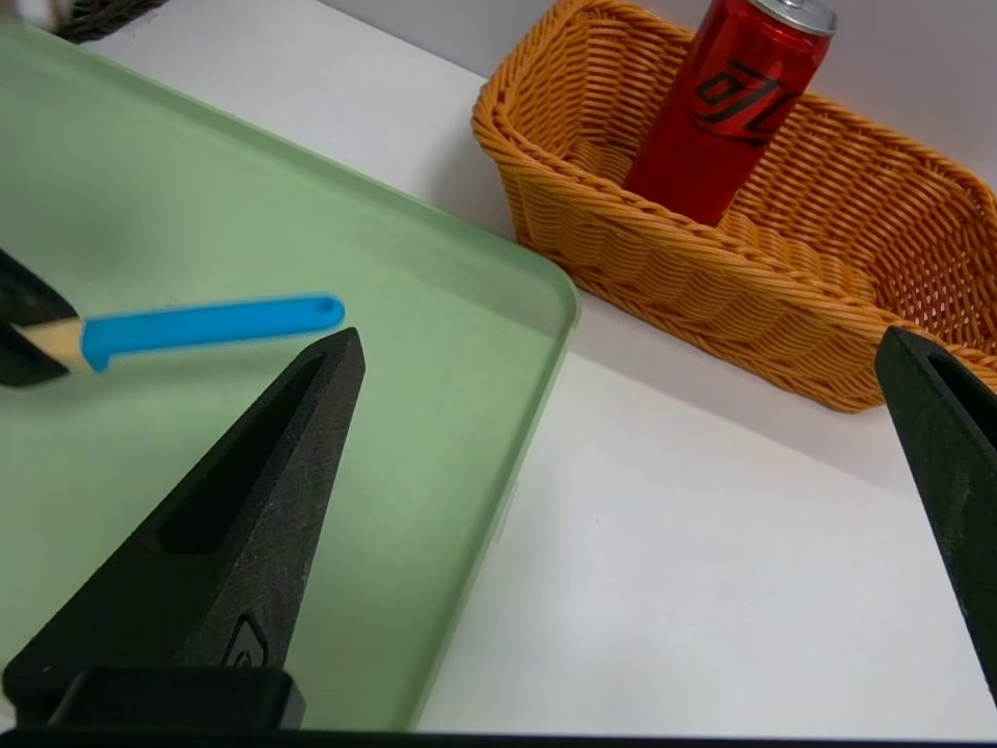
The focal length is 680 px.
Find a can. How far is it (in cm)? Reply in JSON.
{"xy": [754, 58], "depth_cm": 28.4}
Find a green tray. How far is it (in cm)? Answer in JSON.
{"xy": [144, 198], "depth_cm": 32.4}
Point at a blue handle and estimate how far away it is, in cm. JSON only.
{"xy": [246, 320], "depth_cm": 22.5}
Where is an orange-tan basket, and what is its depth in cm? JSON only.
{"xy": [860, 245], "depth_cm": 45.0}
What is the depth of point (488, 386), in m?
0.319
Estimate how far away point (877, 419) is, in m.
0.390
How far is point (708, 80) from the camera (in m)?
0.299
